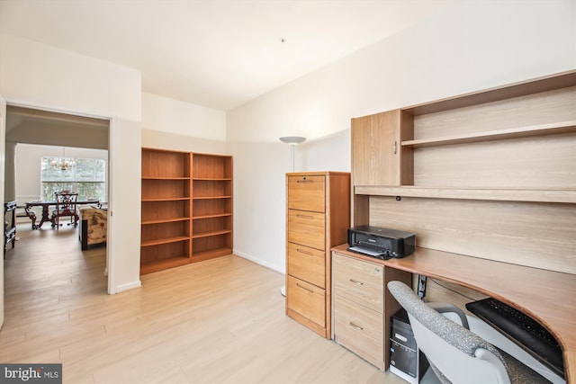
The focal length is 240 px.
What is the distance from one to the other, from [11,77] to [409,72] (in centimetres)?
382

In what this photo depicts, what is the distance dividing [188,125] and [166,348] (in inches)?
136

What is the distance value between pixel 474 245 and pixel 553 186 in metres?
0.61

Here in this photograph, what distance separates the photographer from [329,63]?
9.45ft

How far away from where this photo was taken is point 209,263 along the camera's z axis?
13.1 feet

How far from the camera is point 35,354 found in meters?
1.85

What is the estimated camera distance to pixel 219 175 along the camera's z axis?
464 centimetres

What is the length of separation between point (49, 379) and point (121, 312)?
0.84 metres

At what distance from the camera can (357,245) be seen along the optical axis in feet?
6.71

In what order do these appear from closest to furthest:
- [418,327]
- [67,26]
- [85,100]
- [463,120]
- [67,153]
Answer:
[418,327]
[463,120]
[67,26]
[85,100]
[67,153]

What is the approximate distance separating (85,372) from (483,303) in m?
2.69

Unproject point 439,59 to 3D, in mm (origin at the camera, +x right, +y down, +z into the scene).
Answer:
(1267, -1105, 2018)

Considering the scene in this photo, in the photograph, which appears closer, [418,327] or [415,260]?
[418,327]

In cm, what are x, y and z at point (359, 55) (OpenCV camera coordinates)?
(77, -147, 259)

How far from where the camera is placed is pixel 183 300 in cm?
275

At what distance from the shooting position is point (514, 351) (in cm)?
163

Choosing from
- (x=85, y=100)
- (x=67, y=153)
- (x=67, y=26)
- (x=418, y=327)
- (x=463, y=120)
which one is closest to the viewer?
(x=418, y=327)

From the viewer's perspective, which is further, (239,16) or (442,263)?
(239,16)

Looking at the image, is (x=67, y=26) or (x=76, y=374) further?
(x=67, y=26)

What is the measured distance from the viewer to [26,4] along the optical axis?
1965 mm

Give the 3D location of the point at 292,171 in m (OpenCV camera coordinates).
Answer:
(0.06, -0.29, 3.37)

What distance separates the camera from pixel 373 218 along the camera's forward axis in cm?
238

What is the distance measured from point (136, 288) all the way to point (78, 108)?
2220mm
